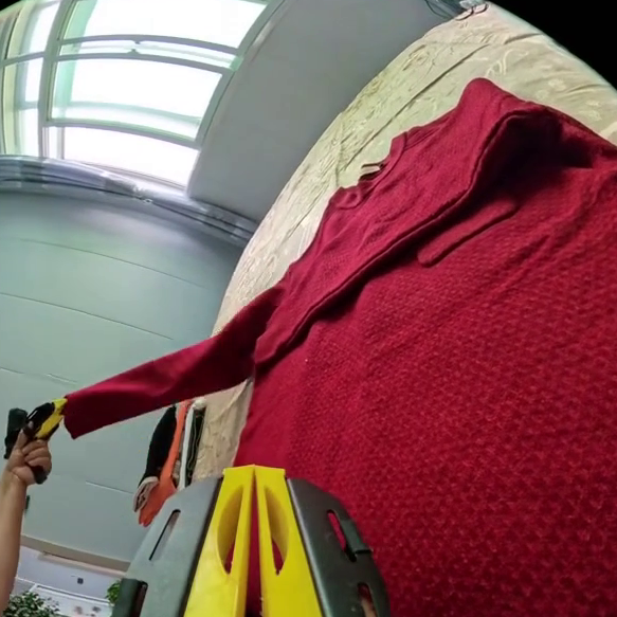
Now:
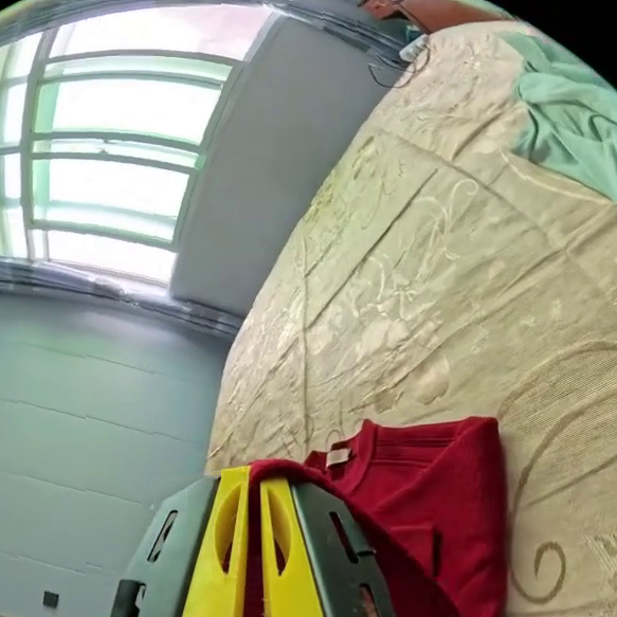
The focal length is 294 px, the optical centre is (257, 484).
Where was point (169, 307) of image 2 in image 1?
[185, 206]
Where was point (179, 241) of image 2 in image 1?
[203, 140]
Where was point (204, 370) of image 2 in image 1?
[215, 275]
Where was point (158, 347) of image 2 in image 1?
[169, 248]
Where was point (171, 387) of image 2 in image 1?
[180, 289]
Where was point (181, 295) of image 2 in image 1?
[199, 195]
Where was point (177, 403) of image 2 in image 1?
[184, 306]
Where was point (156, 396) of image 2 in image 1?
[162, 296]
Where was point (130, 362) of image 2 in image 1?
[138, 260]
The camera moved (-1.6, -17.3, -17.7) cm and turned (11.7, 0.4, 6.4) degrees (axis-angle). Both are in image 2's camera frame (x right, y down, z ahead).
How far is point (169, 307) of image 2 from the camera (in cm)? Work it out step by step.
In image 1: (185, 206)
Lens distortion: too large to triangulate
Depth ≈ 223.0 cm
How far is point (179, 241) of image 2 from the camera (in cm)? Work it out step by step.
In image 1: (203, 140)
Lens distortion: too large to triangulate
Depth ≈ 169.5 cm
